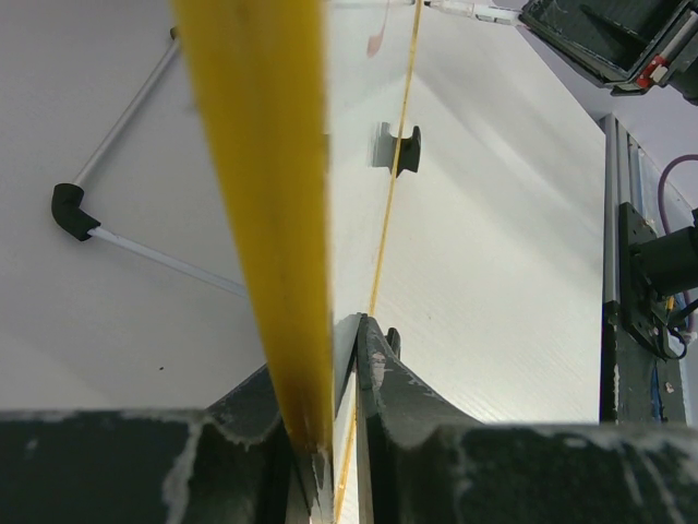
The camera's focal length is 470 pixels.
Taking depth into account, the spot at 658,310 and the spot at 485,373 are 11 inches apart.
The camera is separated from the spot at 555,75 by 24 inches.
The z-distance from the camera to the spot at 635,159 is 26 inches.
